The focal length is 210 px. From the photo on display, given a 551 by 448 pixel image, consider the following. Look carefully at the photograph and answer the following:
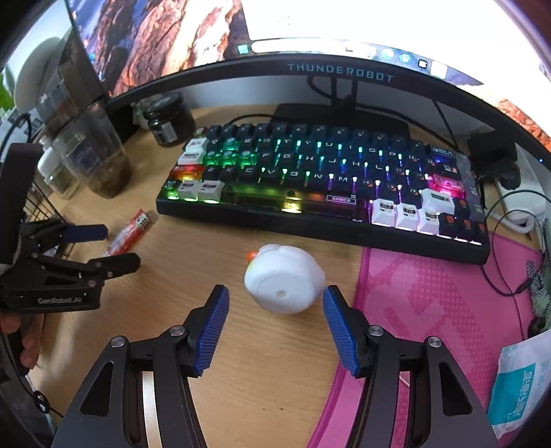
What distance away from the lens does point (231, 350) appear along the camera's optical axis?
4.92 inches

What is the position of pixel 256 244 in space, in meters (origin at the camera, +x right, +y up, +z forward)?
(-0.014, -0.010, 0.165)

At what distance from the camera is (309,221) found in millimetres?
148

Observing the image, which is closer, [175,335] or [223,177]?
[175,335]

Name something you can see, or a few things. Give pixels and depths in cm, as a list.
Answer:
- monitor [339, 72]: 10.9 cm
- pink mat [430, 293]: 12.0 cm
- white duck toy [286, 284]: 10.8 cm
- backlit keyboard [324, 179]: 15.1 cm

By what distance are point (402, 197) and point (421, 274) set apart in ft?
0.19

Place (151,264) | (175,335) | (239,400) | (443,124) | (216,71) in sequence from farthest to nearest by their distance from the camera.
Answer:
(443,124) → (151,264) → (216,71) → (239,400) → (175,335)

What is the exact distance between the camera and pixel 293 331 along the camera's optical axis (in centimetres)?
12.8

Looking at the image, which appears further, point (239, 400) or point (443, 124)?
point (443, 124)

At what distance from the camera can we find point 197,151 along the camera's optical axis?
0.20m

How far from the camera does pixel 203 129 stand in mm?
208

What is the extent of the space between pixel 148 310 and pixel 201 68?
0.670ft

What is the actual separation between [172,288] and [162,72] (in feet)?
0.64

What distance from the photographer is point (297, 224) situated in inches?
6.01

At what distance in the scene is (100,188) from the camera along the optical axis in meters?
0.21

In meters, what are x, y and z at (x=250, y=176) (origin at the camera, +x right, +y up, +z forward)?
(-0.019, 0.044, 0.165)

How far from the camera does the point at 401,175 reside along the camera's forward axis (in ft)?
0.47
